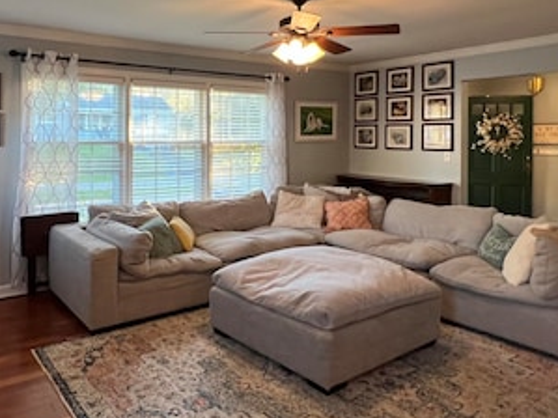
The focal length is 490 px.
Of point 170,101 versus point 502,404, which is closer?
point 502,404

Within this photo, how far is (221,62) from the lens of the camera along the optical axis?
17.4ft

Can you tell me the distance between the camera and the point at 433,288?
3.38 m

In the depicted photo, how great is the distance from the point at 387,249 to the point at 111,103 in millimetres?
2898

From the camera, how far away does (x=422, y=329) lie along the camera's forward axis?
3.35m

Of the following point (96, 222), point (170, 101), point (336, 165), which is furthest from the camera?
point (336, 165)

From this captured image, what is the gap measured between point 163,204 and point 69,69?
150cm

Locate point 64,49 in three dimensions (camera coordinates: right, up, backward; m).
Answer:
(-2.00, 1.48, -4.18)

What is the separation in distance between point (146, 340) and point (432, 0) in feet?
10.1

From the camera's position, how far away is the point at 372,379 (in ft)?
9.97

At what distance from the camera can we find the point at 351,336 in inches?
113

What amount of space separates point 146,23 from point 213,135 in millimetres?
1751

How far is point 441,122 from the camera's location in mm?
5683

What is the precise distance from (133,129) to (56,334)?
2.10m

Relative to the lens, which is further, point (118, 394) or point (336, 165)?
point (336, 165)

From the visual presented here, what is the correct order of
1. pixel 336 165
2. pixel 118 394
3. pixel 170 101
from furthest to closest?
pixel 336 165 → pixel 170 101 → pixel 118 394

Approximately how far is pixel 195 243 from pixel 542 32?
370 centimetres

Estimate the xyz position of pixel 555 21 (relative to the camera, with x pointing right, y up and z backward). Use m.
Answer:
(2.25, 1.58, -4.08)

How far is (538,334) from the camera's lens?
3410mm

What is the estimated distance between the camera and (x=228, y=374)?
9.90 ft

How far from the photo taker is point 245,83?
551 centimetres

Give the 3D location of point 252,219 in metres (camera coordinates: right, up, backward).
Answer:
(-0.31, -0.07, -5.14)
